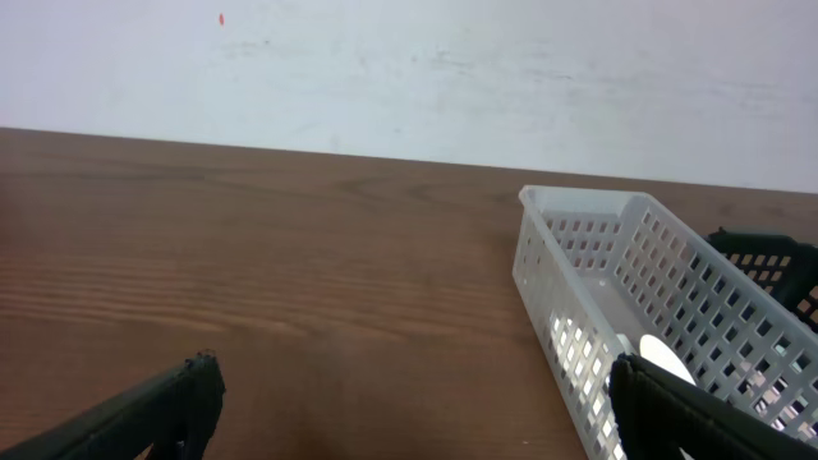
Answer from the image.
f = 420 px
Prompt: How far is the black basket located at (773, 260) from my fingertips?
A: 42.0 centimetres B: 20.3 centimetres C: 4.8 centimetres D: 9.9 centimetres
Response: A

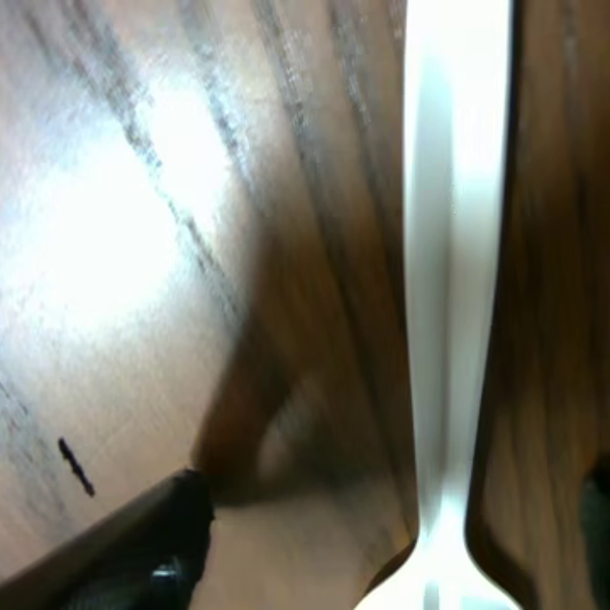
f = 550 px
Prompt: How far is the white plastic utensil from my fingertips?
A: 7.4 centimetres B: 3.2 centimetres C: 4.9 centimetres
Response: A

